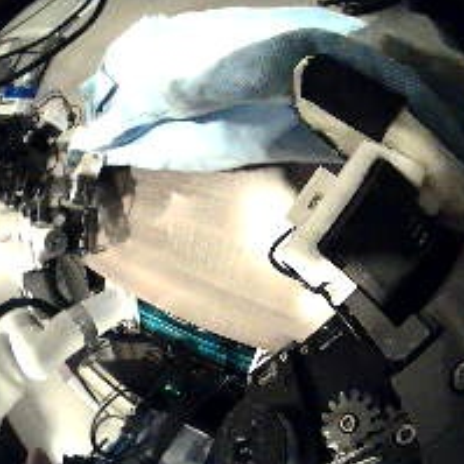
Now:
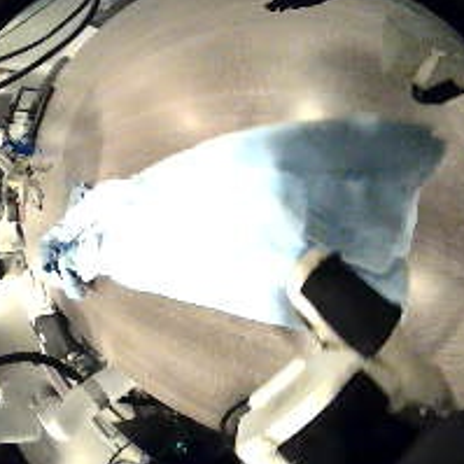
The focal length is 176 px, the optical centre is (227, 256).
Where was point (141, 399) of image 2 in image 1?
[128, 335]
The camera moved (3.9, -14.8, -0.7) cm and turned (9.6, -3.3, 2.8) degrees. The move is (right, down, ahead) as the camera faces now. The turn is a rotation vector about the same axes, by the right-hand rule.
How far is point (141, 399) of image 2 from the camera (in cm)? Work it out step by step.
Same point in image 1: (128, 335)
Lens distortion: too large to triangulate
Depth by eye ≈ 44.0 cm
